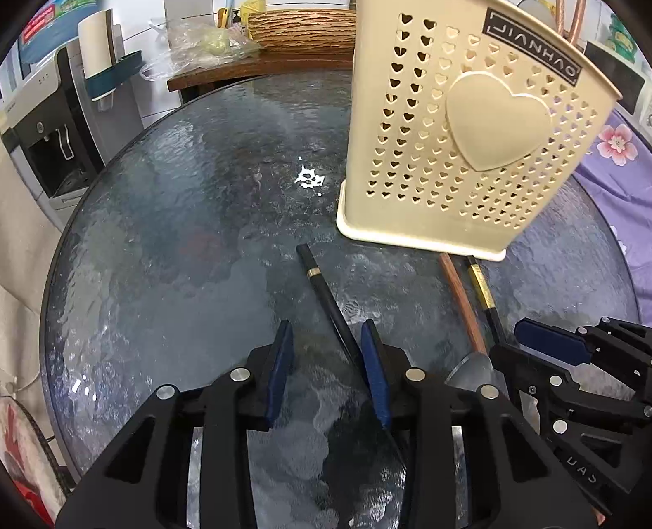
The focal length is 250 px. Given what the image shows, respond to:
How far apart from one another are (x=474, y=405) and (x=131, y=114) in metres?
0.939

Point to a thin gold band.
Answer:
(313, 273)

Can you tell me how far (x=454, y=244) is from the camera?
159 mm

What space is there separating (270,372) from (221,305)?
0.073 metres

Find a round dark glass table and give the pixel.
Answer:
(169, 250)

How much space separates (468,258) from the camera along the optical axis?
0.524 feet

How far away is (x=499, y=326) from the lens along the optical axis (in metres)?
0.131

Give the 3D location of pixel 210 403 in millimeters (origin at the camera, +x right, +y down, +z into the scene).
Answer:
(-34, 41, 61)

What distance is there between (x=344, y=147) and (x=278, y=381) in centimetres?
21.9

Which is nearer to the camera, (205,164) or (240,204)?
(240,204)

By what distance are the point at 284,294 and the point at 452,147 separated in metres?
0.119

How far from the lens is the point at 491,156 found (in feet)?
0.310

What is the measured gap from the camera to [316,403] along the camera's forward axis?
0.113m

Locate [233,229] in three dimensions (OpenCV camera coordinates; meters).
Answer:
(-0.065, -0.024, 0.169)

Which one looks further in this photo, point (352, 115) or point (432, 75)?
point (352, 115)

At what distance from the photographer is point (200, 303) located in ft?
0.452

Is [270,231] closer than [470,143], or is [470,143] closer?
[470,143]

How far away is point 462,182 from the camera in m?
0.115

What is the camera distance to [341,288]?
0.148m

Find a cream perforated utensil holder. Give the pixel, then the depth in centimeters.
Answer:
[462, 135], 9.0 centimeters
